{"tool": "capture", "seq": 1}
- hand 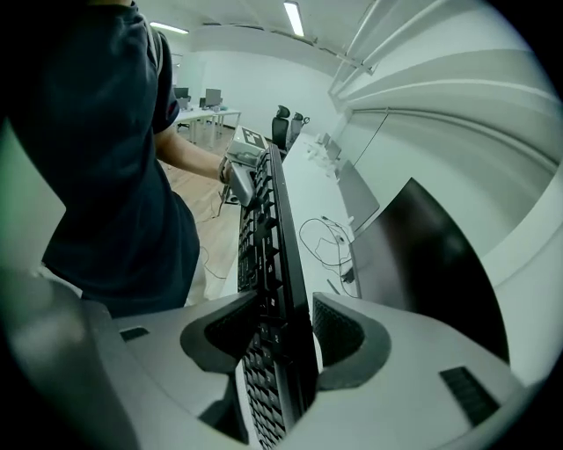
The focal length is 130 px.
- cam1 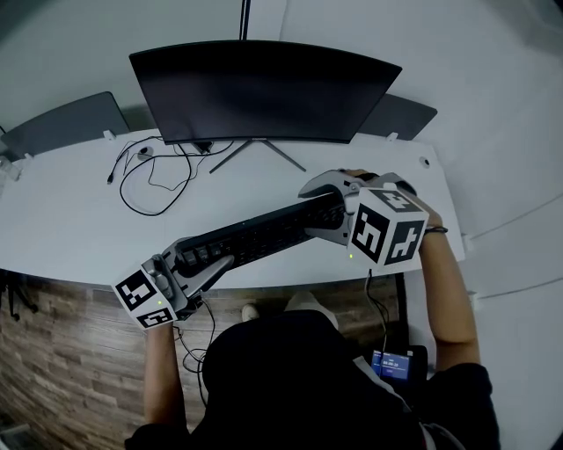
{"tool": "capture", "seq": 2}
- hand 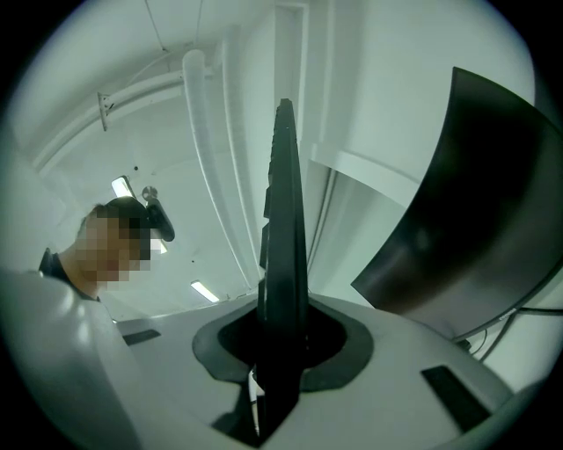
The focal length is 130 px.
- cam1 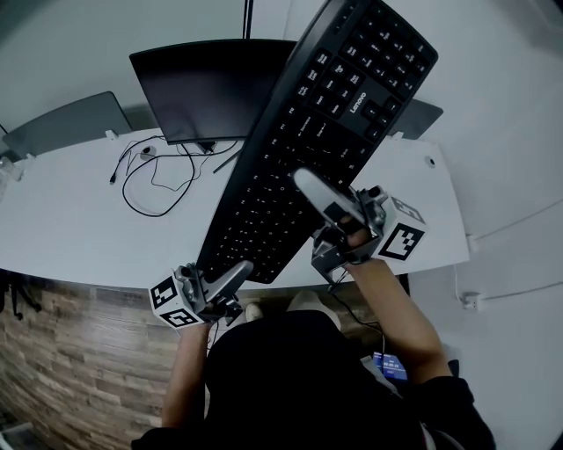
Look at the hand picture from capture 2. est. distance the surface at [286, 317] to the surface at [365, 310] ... 1.9 inches
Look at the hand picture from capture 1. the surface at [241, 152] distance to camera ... 8.4 inches
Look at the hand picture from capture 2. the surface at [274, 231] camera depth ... 3.5 inches
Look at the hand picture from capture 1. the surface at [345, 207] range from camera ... 37.4 inches
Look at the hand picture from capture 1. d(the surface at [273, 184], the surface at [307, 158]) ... 57.0 inches
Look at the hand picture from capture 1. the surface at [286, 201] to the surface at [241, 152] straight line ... 6.3 inches
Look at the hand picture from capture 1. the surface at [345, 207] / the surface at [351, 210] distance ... 3.5 inches
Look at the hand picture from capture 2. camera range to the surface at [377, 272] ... 12.8 inches
